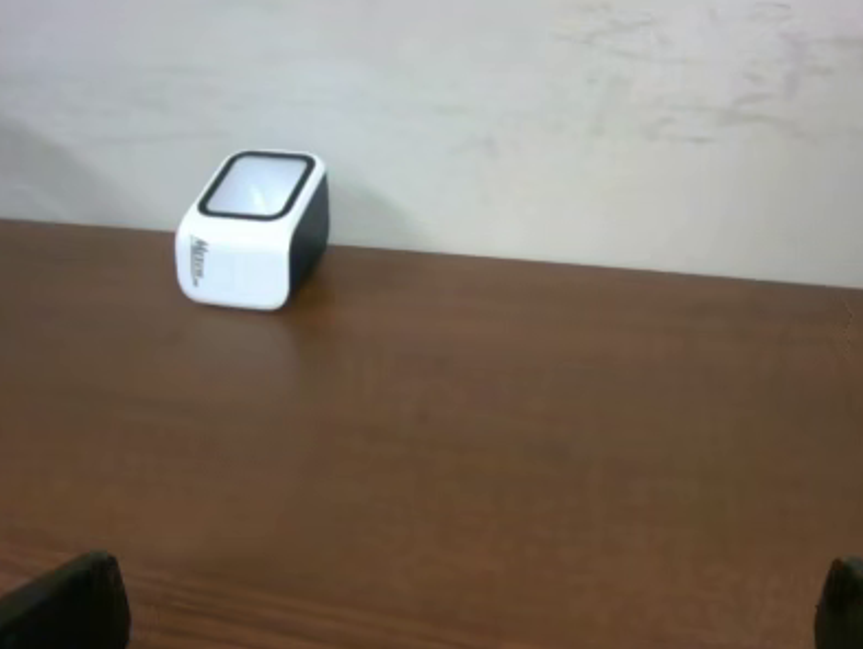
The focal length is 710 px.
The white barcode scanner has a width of 4.6 inches.
